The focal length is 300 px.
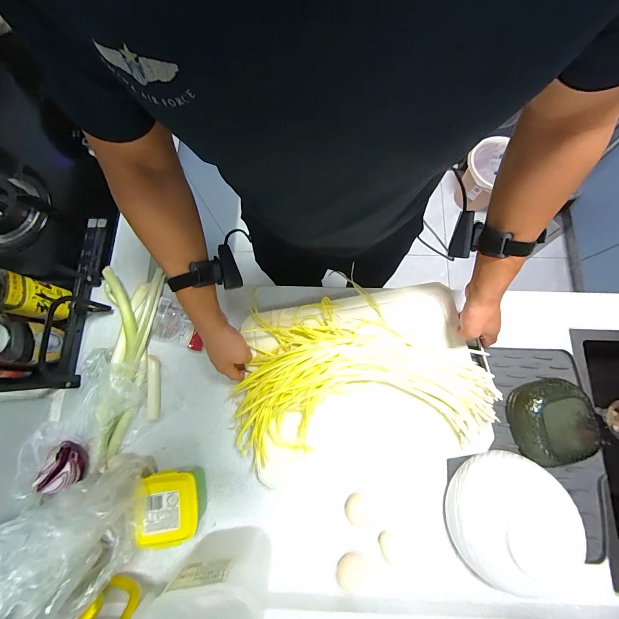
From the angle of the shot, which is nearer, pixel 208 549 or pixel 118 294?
pixel 208 549

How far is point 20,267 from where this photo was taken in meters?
0.710

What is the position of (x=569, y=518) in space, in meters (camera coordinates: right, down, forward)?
(0.403, 0.324, 0.458)

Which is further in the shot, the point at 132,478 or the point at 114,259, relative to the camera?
the point at 114,259

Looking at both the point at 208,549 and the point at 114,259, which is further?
the point at 114,259

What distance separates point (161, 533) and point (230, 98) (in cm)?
56.8

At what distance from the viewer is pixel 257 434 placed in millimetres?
507

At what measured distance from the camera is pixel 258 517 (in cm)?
53.5

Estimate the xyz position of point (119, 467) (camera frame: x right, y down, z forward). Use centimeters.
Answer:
(-31.5, 26.3, 49.0)

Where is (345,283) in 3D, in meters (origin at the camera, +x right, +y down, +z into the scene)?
(0.153, -0.111, 1.264)

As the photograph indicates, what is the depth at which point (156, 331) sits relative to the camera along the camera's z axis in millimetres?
579

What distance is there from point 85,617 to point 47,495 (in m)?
0.189

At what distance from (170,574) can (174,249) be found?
1.820 ft

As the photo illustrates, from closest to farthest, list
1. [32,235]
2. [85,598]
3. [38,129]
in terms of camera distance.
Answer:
[85,598] < [32,235] < [38,129]

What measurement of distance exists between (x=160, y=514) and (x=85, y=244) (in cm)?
55.0

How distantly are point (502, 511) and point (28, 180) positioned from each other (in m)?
1.132

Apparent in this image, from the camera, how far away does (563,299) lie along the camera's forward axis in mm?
1212

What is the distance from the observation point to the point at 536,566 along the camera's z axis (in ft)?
1.373

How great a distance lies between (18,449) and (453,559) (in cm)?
74.3

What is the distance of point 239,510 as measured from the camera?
52.9 centimetres

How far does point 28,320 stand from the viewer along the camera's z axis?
1.665 ft

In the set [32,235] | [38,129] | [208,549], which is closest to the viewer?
[208,549]

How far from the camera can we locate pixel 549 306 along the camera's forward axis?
49.14 inches
